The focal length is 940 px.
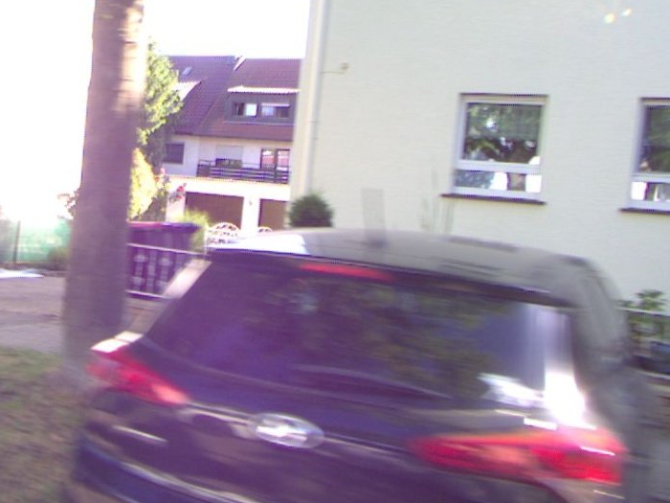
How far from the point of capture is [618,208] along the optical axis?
12796 mm

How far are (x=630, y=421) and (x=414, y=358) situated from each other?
2.85 feet

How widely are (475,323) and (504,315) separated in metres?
0.10

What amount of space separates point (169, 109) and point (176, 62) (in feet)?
27.2

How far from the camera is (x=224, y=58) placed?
64395 millimetres

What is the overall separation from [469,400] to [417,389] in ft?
0.46

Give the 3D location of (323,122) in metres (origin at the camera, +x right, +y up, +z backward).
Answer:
(-0.21, 1.80, -13.96)

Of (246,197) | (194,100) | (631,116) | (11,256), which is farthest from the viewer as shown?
(194,100)

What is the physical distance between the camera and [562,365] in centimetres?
281

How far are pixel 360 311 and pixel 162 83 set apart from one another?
54599 mm

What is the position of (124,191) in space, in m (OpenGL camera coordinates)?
(-1.30, 0.36, -5.79)

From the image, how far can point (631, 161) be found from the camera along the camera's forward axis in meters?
12.8

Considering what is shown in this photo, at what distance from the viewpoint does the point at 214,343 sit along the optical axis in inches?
116

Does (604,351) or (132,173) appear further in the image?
(132,173)

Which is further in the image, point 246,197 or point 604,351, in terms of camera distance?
point 246,197

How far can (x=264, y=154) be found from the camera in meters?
57.9

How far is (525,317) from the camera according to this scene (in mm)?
2924

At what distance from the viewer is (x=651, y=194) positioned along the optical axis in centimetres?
1282

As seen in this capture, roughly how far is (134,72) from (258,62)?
2312 inches

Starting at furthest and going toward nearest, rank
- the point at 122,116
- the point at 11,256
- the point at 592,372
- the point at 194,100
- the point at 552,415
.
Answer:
the point at 194,100 → the point at 11,256 → the point at 122,116 → the point at 592,372 → the point at 552,415

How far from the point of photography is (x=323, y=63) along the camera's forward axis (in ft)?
45.8

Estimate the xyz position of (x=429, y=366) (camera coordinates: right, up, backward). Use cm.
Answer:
(25, -31, -284)
